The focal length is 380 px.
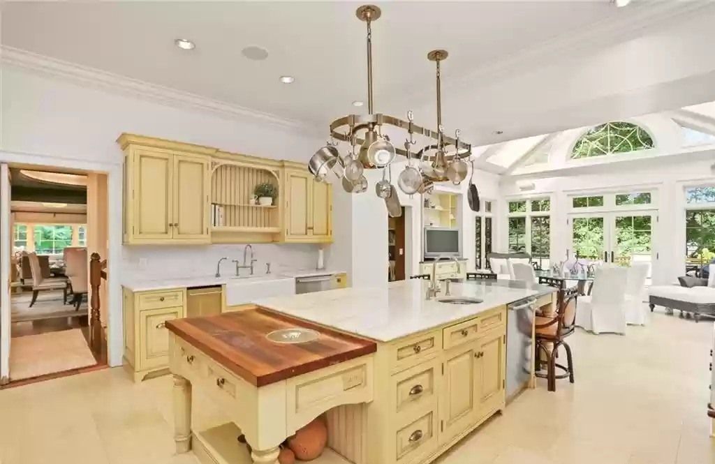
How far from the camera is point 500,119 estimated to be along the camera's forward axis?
12.8ft

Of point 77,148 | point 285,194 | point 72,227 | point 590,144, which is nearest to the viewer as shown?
point 77,148

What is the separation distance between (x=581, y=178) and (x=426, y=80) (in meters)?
6.40

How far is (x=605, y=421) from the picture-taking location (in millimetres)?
2812

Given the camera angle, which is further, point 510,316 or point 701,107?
point 701,107

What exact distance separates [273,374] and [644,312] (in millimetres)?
6962

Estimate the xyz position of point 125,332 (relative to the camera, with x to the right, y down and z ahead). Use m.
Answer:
(-2.41, 1.04, 3.94)

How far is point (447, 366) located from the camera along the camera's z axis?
2.22 m

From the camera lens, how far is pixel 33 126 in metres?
3.53

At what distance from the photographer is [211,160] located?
14.1 feet

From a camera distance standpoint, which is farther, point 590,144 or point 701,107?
point 590,144

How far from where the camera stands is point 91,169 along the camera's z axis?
3838mm

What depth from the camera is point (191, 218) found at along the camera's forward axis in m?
4.11

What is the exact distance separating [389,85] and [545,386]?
10.7 feet

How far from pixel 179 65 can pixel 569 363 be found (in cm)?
456

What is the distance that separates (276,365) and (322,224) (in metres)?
3.90

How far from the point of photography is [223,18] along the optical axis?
276 cm

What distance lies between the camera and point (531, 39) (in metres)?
3.02

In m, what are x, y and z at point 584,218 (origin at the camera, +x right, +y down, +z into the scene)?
(5.14, -0.30, 8.58)

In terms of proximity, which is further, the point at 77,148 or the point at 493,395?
the point at 77,148

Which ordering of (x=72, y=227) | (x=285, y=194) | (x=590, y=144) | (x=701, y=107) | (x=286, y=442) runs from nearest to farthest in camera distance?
1. (x=286, y=442)
2. (x=285, y=194)
3. (x=701, y=107)
4. (x=590, y=144)
5. (x=72, y=227)

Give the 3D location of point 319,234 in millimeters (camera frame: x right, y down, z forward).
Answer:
(-531, 29, 5297)

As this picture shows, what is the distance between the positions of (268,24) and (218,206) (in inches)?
91.3
